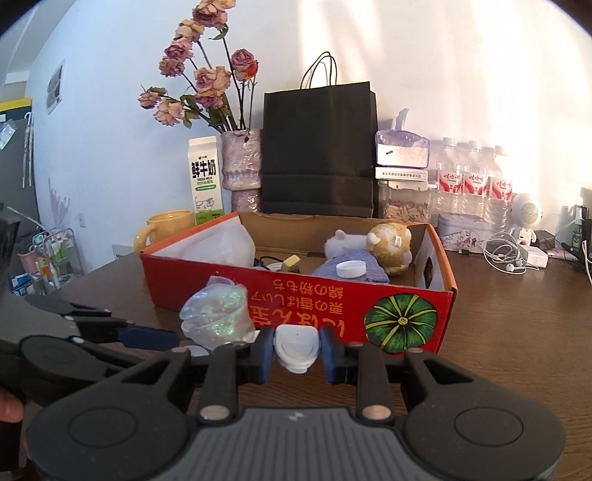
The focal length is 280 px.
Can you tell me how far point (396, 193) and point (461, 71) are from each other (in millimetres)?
368

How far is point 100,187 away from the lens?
1067 millimetres

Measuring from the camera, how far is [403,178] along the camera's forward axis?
1.484 feet

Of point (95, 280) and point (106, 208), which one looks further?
point (106, 208)

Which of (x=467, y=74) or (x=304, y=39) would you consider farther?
(x=304, y=39)

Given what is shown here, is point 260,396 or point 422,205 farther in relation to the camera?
point 422,205

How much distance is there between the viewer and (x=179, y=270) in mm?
266

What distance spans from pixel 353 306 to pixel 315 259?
0.232 meters

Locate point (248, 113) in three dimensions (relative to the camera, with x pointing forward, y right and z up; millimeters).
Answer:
(616, -126, 393)

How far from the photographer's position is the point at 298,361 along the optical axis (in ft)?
0.393

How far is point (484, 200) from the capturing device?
0.491 meters

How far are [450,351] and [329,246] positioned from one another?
0.221 m

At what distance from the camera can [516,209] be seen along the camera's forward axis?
1.500ft

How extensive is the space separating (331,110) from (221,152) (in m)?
0.287

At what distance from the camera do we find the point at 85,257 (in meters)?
1.360

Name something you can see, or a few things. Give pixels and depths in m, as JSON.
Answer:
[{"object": "small white cap", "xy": [298, 346], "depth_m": 0.125}]

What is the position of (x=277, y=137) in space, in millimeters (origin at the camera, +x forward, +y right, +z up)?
(566, -44, 288)

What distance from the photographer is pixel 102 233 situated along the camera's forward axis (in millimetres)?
1178
